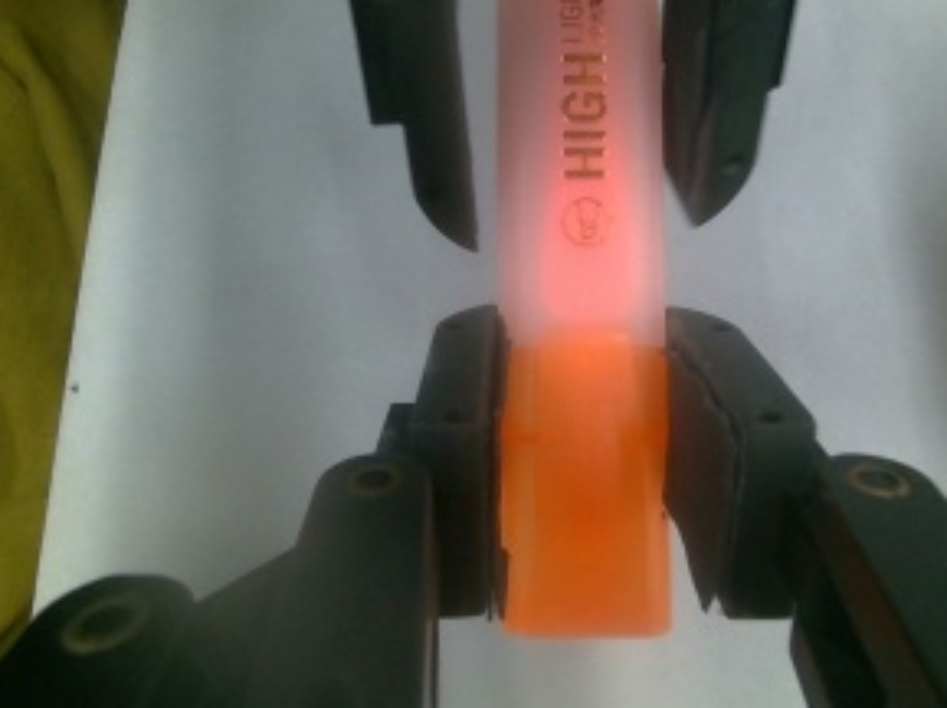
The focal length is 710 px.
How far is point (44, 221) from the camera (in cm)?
23.8
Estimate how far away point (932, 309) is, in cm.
16.4
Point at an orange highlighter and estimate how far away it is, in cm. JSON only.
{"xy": [581, 434], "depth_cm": 8.1}
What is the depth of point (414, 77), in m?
0.091
